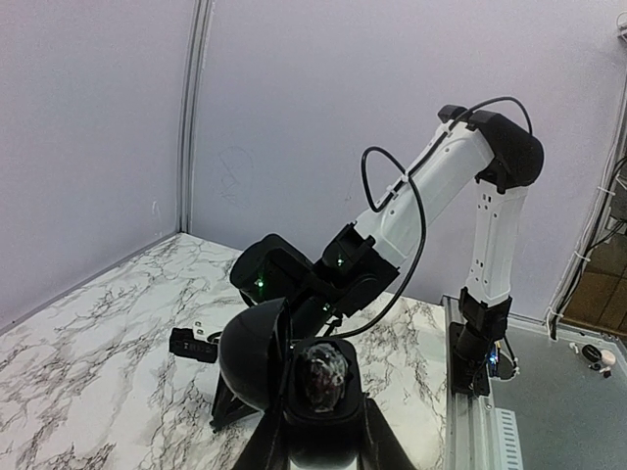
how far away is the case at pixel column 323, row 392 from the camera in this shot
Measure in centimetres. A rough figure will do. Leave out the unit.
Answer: 7
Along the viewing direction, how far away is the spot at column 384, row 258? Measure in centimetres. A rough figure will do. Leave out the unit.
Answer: 35
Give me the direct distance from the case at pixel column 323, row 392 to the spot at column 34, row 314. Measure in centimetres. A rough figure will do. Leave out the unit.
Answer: 65
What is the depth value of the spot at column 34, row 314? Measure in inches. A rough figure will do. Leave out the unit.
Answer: 17
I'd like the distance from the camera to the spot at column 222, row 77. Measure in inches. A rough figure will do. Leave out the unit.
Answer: 29
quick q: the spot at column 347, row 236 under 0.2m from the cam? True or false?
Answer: False.
